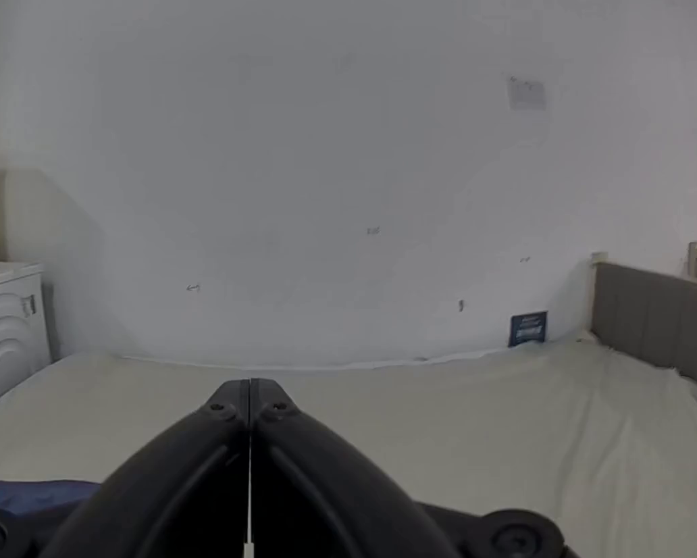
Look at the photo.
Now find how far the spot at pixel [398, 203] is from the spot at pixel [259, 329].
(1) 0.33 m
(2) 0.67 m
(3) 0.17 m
2
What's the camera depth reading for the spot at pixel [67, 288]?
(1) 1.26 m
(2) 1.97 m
1
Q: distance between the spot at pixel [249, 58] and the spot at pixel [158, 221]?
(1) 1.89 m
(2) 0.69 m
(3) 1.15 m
2
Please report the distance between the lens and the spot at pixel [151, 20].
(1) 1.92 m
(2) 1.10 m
2
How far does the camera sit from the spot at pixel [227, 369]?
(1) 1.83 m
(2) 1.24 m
2
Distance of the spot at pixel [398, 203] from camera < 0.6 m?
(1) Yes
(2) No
2
